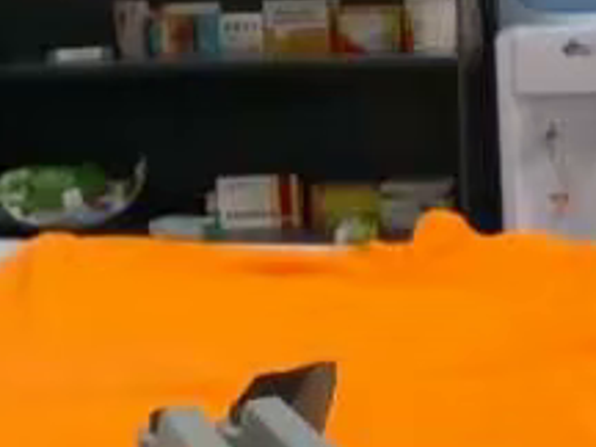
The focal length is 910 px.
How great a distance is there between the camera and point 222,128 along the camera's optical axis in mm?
2106

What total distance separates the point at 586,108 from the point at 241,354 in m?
1.166

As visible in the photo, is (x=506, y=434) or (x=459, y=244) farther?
(x=459, y=244)

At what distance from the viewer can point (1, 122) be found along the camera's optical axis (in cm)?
229.6

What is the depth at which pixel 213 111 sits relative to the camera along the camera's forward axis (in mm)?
2100

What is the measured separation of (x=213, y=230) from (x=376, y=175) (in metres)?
0.370

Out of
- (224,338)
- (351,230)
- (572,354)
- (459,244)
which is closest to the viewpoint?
(572,354)

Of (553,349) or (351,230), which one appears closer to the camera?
(553,349)

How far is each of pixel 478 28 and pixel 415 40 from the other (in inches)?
6.54

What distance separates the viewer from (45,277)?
651 millimetres

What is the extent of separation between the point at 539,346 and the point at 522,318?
0.035 meters

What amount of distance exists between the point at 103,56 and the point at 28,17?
12.65 inches

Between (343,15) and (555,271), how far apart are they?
1324 mm

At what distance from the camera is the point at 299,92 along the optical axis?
201.6 cm

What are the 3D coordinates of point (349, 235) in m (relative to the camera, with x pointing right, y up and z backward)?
(0.110, -0.024, -1.840)

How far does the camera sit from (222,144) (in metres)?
2.117

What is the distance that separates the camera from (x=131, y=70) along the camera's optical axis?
1826mm

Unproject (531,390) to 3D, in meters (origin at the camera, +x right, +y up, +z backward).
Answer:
(0.113, -0.081, -0.431)

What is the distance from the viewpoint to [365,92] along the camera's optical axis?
1964mm

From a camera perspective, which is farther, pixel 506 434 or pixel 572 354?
pixel 572 354

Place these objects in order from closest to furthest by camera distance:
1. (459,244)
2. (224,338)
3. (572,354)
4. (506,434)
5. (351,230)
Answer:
(506,434)
(572,354)
(224,338)
(459,244)
(351,230)

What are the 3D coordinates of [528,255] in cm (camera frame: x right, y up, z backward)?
(15.7, -2.2, -60.1)

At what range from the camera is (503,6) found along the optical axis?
1811mm
